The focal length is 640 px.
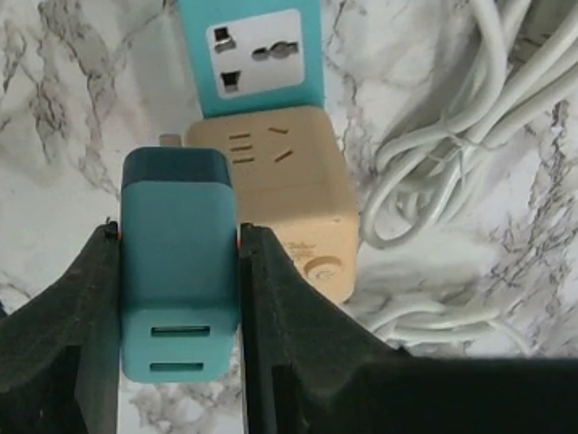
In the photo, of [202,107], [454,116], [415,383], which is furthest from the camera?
[454,116]

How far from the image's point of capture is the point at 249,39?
223 millimetres

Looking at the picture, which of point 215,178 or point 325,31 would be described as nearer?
point 215,178

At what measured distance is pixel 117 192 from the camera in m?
0.310

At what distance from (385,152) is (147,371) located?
20.0 cm

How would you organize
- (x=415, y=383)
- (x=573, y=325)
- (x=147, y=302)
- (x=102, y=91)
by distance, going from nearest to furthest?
(x=415, y=383)
(x=147, y=302)
(x=102, y=91)
(x=573, y=325)

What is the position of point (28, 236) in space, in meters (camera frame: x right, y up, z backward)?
(-0.136, -0.010, -0.320)

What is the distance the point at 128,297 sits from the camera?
0.368 feet

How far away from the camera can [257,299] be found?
0.322 ft

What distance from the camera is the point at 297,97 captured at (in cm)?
24.7

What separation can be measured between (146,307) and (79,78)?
0.156 metres

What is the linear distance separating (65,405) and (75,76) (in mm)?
209

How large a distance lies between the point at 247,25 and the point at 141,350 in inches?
4.91

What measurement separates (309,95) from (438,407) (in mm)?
222

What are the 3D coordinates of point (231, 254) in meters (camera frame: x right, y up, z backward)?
(-0.013, -0.008, -0.139)

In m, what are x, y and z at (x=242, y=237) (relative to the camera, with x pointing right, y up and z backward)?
(-0.010, -0.004, -0.131)

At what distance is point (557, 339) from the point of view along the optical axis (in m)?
0.538

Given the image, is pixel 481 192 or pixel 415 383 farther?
pixel 481 192

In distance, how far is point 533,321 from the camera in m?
0.504

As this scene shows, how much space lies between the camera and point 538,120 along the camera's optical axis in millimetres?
334

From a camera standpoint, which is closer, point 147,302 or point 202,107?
point 147,302

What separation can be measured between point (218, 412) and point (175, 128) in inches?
12.07

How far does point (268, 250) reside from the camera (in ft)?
0.399
